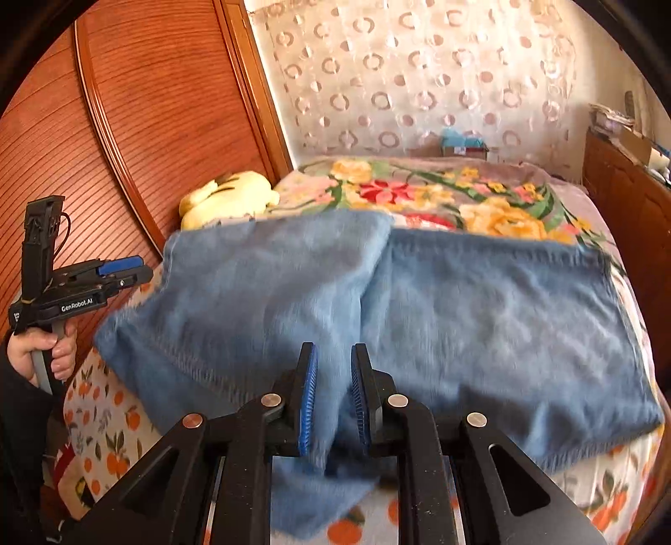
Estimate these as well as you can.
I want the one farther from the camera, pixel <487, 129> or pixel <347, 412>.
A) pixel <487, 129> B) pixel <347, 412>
A)
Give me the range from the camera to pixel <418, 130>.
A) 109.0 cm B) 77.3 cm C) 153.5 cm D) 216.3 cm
C)
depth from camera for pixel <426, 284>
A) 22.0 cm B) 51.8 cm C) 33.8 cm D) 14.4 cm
A)
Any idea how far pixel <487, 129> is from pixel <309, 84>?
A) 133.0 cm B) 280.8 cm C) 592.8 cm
A)
